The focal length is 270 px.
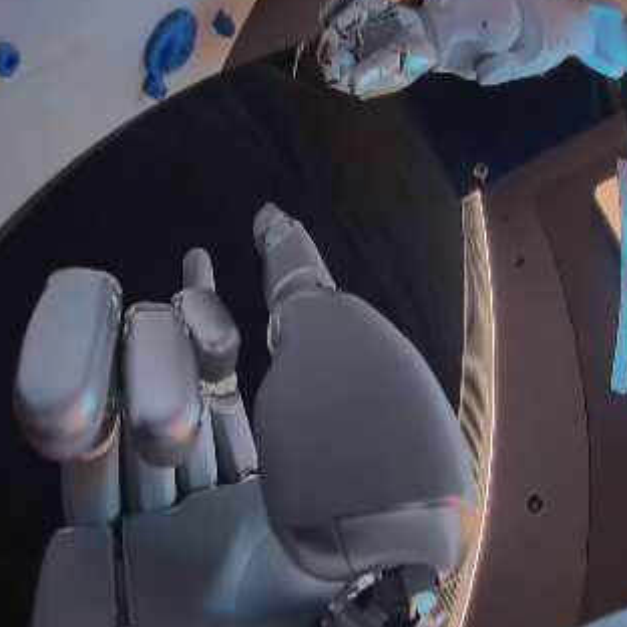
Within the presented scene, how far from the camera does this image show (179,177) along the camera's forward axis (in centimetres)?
57.6

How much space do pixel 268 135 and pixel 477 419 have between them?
161.7cm

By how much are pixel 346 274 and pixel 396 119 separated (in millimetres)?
1522

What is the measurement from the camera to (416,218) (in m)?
1.568

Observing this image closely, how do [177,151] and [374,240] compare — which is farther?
[374,240]

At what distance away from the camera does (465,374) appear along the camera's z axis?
1.564m

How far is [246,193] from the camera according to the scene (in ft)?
2.368

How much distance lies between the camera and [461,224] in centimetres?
236.3

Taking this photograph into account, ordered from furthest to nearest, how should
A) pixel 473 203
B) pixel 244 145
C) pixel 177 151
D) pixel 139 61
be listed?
pixel 473 203 → pixel 244 145 → pixel 177 151 → pixel 139 61

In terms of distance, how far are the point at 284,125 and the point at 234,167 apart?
0.335m

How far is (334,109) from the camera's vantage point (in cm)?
122.7

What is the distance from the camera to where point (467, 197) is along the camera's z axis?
103.32 inches

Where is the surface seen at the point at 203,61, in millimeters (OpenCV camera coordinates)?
(-128, -263, 272)

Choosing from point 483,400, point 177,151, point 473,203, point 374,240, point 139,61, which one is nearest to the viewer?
point 139,61

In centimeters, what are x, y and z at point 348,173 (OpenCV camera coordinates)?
(16.5, -48.8, 113.9)

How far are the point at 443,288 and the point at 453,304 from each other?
0.489ft

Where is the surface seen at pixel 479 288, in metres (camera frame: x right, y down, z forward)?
(1.329, -0.163, 1.981)

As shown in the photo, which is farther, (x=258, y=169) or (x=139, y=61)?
(x=258, y=169)

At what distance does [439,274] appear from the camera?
1.596 metres

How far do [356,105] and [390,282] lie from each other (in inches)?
35.79

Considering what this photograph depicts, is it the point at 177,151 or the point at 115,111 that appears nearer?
the point at 115,111

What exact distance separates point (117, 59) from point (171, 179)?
0.460 meters

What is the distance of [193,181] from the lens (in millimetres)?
605
